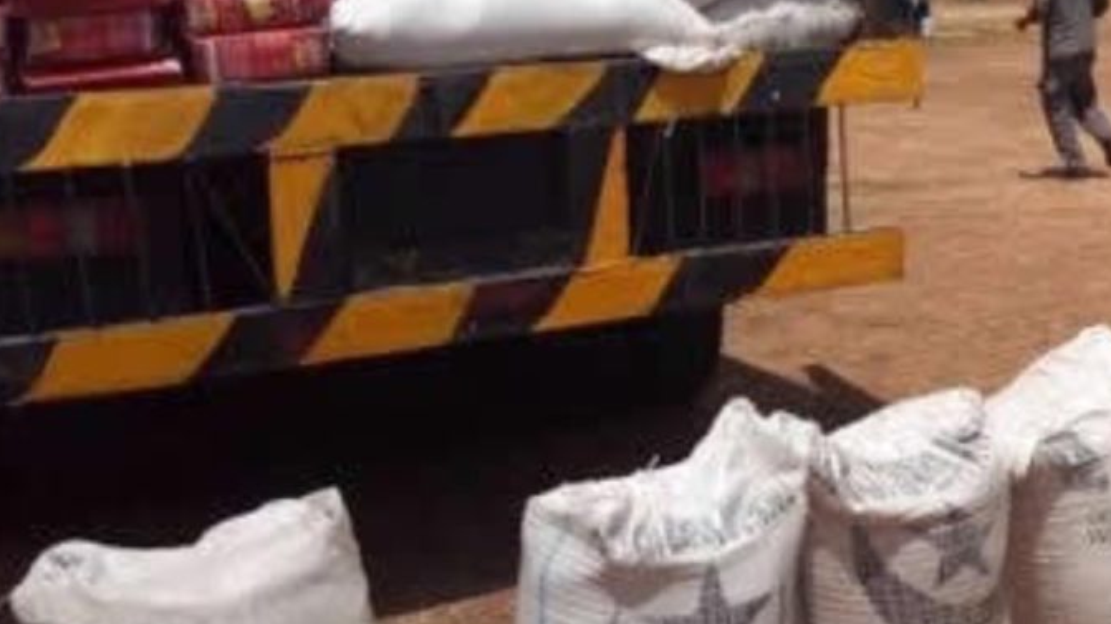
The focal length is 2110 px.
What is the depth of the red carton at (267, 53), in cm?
380.1
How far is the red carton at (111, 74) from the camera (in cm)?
366.6
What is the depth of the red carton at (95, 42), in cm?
365.4
